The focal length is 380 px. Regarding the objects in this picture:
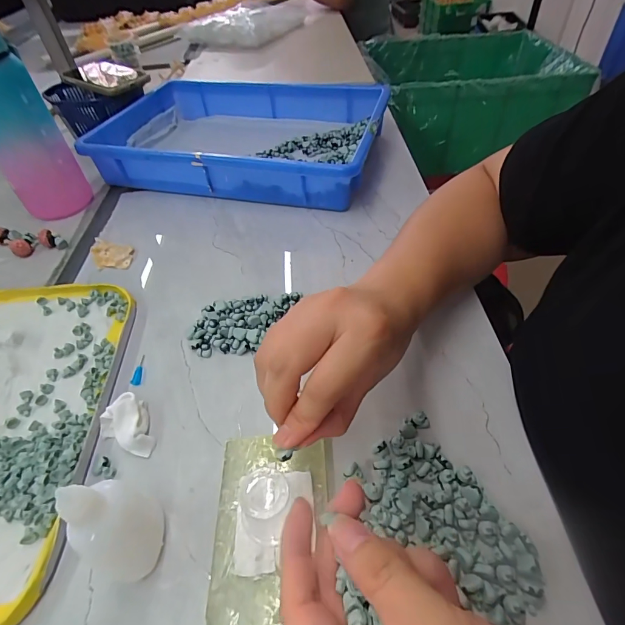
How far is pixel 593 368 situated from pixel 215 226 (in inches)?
19.33

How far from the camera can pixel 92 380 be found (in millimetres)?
307

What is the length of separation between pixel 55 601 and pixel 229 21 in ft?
3.889

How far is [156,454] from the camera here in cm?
27.0

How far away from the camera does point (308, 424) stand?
0.192 m

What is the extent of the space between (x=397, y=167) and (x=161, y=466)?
481mm

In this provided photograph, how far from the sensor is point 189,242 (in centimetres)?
43.9

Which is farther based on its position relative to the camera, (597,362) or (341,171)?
(597,362)

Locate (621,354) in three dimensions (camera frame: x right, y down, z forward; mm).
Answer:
(369, 50, 458)

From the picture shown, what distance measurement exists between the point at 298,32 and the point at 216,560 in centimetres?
125.9

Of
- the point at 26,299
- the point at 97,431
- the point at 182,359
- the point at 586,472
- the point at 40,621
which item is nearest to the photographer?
the point at 40,621

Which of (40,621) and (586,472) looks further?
(586,472)

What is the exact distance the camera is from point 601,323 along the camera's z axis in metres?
0.457

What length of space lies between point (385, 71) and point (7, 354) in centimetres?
119.3

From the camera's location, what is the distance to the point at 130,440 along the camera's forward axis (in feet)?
0.876

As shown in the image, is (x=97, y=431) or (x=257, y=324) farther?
(x=257, y=324)

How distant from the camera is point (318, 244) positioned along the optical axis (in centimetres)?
41.3

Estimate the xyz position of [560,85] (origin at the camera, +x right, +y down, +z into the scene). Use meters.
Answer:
(0.572, -0.523, 0.880)

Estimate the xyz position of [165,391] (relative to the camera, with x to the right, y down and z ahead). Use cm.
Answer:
(-11.7, 6.3, 30.4)

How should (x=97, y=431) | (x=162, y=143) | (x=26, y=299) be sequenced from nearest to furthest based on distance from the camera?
(x=97, y=431) < (x=26, y=299) < (x=162, y=143)

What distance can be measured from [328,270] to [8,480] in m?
0.299

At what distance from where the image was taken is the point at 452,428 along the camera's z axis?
0.885 ft

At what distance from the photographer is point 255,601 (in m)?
0.209
